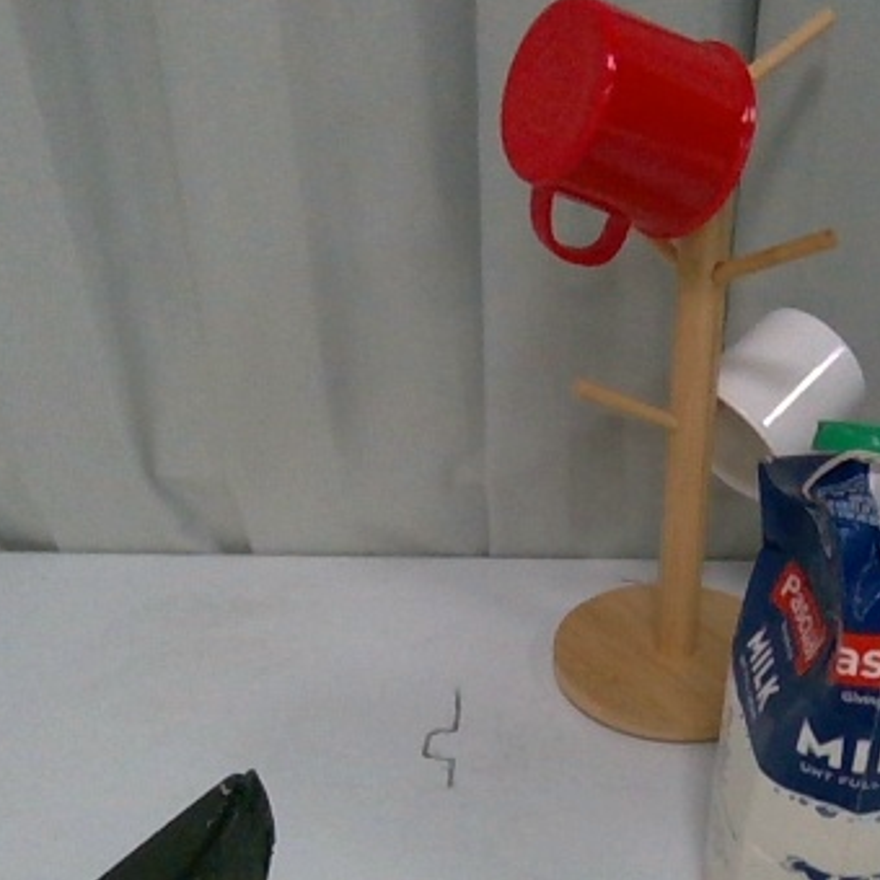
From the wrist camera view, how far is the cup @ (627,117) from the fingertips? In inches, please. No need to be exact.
12 inches.

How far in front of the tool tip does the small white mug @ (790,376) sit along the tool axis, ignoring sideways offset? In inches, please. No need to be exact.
15 inches.

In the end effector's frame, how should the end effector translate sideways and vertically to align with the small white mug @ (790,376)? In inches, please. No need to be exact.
Right by 3 inches and down by 4 inches.

